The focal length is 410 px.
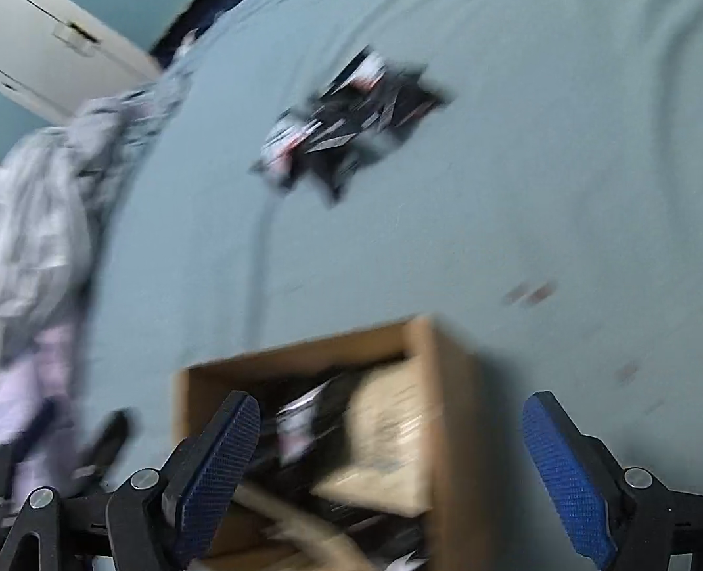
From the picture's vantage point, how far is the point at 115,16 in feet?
4.920

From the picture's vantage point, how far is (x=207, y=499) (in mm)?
74

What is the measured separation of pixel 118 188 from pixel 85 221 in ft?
0.327

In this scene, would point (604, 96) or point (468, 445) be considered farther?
point (604, 96)

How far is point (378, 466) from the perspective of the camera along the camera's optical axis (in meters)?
0.192

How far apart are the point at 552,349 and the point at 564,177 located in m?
0.106

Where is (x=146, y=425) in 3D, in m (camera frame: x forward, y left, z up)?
(0.398, 0.235, -0.155)

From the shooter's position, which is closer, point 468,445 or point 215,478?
point 215,478

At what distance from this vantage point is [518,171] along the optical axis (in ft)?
0.783

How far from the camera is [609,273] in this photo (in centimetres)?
18.6

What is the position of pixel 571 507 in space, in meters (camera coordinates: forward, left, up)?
(0.068, -0.046, -0.048)

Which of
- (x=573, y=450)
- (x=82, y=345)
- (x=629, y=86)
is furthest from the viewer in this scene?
(x=82, y=345)

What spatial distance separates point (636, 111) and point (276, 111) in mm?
380

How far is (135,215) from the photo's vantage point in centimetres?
63.3

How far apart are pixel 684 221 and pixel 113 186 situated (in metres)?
0.878

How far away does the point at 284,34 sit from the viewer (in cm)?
54.6

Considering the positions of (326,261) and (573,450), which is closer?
(573,450)

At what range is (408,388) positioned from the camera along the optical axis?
0.199m

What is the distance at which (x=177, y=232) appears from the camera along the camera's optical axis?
487 mm

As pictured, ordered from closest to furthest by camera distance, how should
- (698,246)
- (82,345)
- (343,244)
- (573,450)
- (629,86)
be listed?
(573,450)
(698,246)
(629,86)
(343,244)
(82,345)

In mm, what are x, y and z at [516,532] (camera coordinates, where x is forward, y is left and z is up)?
(173, -84, -132)

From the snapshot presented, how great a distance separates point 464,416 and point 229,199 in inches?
13.82

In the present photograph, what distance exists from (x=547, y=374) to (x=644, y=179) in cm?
12.9
